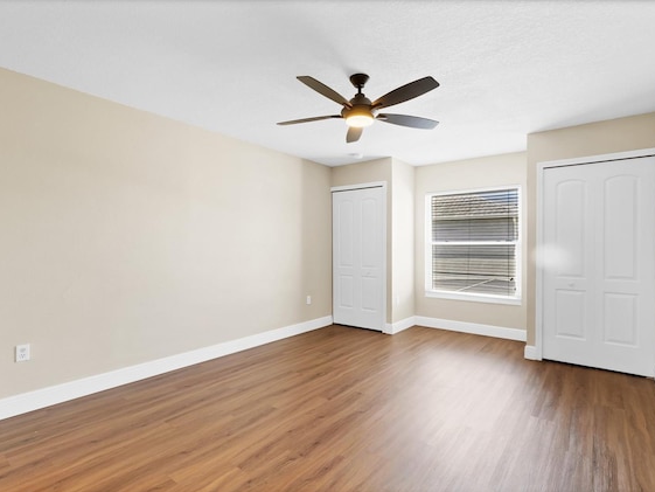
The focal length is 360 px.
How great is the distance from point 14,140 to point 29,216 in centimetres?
58

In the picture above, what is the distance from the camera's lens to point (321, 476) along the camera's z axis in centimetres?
203

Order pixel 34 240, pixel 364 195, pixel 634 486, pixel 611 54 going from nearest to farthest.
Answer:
pixel 634 486 < pixel 611 54 < pixel 34 240 < pixel 364 195

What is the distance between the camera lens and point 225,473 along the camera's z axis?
207cm

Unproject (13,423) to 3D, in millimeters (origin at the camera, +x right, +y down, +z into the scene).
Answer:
(-2268, 1283, 2654)

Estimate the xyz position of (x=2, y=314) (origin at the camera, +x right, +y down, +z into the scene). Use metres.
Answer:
(-2.41, 0.51, 2.73)

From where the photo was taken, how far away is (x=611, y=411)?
2.75 m

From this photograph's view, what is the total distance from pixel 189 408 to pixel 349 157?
12.3 ft

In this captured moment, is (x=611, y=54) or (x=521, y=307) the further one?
(x=521, y=307)

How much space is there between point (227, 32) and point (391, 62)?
1.11 meters

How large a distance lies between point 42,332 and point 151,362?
99cm

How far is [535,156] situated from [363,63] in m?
2.56

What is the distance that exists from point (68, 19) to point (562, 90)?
3538 mm

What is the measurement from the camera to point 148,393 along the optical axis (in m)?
3.21

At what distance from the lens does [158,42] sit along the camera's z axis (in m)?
2.36

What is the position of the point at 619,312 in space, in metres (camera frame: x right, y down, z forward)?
(2.92, 0.67, 3.56)

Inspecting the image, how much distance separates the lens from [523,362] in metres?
3.91

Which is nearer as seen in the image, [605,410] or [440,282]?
[605,410]

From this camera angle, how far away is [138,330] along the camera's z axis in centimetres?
353

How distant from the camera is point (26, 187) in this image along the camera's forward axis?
2.86 metres

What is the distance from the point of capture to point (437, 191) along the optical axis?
18.4 feet

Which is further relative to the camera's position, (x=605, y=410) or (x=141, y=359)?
(x=141, y=359)

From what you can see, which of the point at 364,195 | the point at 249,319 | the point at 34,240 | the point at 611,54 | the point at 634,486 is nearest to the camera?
the point at 634,486
